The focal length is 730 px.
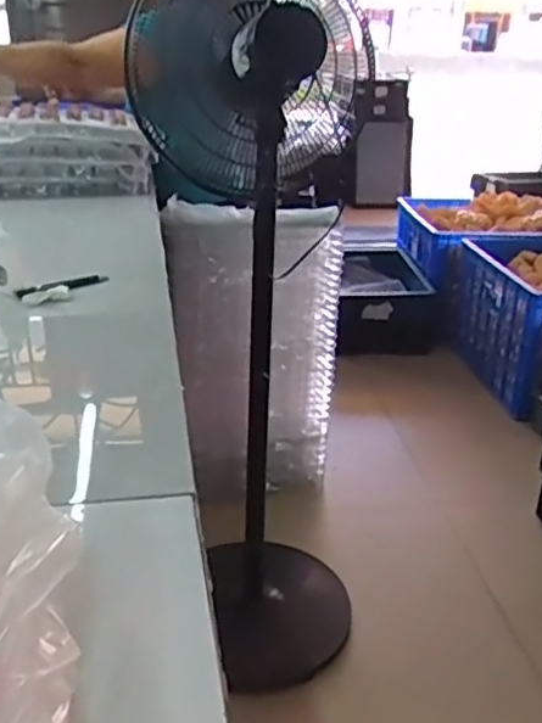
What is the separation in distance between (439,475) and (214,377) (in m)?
0.71

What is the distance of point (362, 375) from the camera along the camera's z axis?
8.089 feet

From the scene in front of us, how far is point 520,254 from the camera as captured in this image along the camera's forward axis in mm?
2657

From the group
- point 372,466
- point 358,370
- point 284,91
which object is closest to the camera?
point 284,91

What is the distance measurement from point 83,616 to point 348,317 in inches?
87.27

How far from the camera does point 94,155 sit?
57.36 inches

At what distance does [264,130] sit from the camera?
1180 mm

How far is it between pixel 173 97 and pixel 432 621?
44.01 inches

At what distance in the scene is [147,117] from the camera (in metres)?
1.26

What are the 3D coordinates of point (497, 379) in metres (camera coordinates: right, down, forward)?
(0.743, 0.058, 2.363)

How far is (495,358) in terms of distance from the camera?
236.1 cm

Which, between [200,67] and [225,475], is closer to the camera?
[200,67]

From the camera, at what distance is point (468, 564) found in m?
1.64

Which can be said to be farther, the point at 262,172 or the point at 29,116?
the point at 29,116

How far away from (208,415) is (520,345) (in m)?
1.05

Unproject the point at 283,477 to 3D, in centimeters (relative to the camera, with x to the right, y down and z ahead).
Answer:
(3.1, 28.9, 180.7)

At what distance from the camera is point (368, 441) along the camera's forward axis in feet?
6.88

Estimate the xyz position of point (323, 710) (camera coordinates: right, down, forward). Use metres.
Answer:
(0.093, 0.620, 1.292)

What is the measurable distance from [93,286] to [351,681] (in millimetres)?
885

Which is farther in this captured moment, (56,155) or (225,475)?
(225,475)

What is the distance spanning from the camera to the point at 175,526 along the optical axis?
506 millimetres

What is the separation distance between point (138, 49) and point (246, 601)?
102.5 cm

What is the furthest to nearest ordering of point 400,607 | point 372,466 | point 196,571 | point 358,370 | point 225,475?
point 358,370 > point 372,466 > point 225,475 > point 400,607 > point 196,571
